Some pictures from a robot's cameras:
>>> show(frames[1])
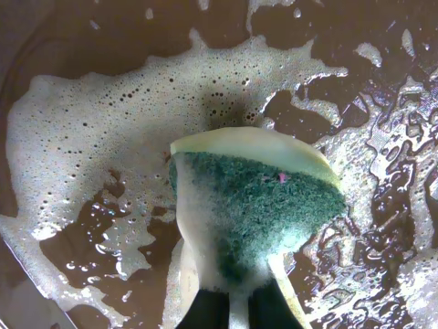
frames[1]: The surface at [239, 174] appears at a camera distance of 79 mm.
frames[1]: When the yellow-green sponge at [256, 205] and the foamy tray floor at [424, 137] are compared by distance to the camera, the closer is the yellow-green sponge.
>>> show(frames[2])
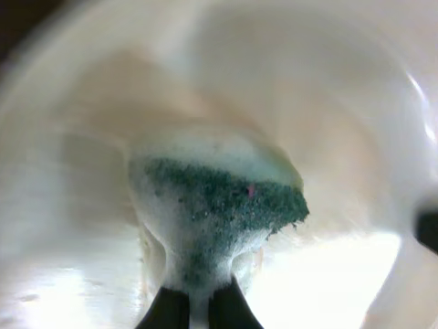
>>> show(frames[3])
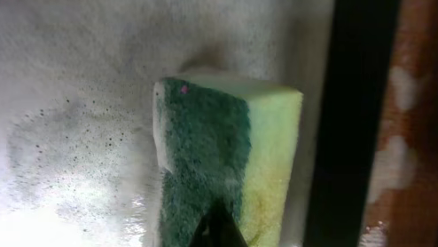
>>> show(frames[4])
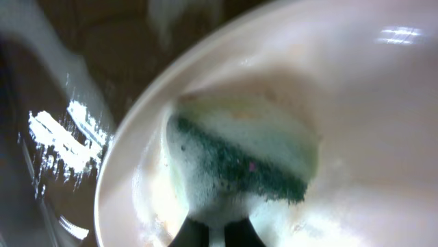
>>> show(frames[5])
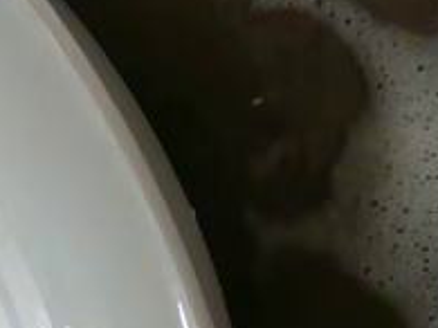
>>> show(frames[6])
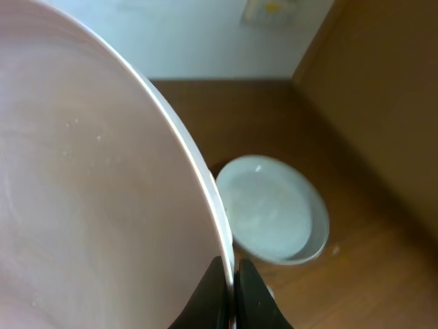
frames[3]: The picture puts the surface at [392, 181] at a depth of 138 mm.
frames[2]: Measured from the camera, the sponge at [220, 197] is 77 mm away.
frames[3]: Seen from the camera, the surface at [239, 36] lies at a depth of 127 mm.
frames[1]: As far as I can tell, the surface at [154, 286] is 137 mm from the camera.
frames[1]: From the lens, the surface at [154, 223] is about 123 mm away.
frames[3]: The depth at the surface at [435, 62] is 132 mm.
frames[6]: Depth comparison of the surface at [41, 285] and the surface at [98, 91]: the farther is the surface at [41, 285].
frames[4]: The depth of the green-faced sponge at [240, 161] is 78 mm.
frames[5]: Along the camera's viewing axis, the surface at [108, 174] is 97 mm out.
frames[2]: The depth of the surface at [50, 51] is 68 mm.
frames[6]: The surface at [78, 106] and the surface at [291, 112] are 603 mm apart.
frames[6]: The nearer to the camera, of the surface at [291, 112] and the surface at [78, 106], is the surface at [78, 106].
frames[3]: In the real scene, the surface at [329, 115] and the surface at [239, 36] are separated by 54 mm, point to point.
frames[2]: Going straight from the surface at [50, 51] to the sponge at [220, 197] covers 54 mm.
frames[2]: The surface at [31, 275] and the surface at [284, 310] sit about 91 mm from each other.
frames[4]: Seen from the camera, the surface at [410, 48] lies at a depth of 66 mm.
